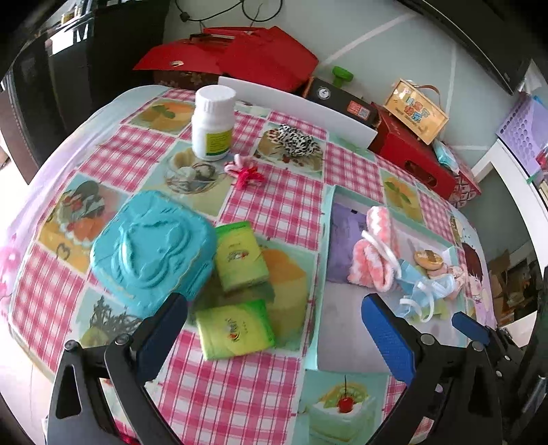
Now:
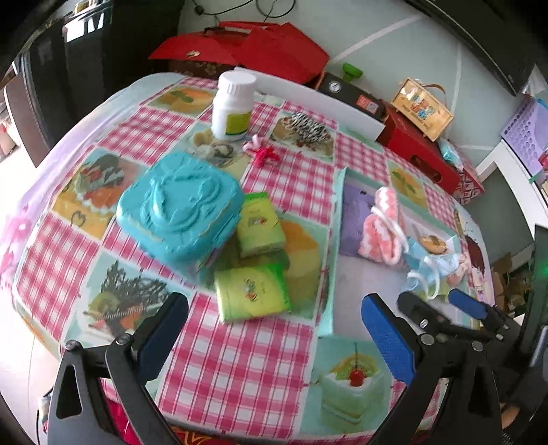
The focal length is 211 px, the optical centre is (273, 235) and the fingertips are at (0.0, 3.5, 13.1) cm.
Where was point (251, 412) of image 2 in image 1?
[240, 441]
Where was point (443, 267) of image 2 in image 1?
[438, 290]
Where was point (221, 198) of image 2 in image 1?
[190, 246]
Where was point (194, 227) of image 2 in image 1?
[164, 283]
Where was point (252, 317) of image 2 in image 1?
[236, 355]
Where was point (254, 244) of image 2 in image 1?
[236, 280]
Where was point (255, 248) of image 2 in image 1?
[236, 284]
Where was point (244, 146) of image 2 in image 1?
[226, 167]
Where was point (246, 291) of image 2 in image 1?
[228, 331]
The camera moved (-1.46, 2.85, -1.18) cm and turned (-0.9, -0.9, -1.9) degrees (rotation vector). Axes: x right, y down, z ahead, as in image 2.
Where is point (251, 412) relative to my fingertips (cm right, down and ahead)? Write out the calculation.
Same point in image 1: (240, 441)
Lens distortion: too large to triangulate
Depth ≈ 13.4 cm
Right of the camera ≈ -1.8 cm
Down from the camera ≈ 15.5 cm
Offset = (right, down, depth) - fingertips = (-1.8, 15.5, 13.4) - (0.0, 3.5, 13.1) = (-1.8, 12.0, 0.3) cm
Between the fingers? no
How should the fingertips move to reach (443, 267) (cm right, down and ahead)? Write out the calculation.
Same point in image 1: (438, 290)
Lens distortion: too large to triangulate
Depth ≈ 19.1 cm
Right of the camera ≈ 20.6 cm
Down from the camera ≈ 3.8 cm
Offset = (right, down, depth) - fingertips = (20.6, 3.8, 19.1) - (0.0, 3.5, 13.1) = (20.6, 0.3, 6.0) cm
Between the fingers? no
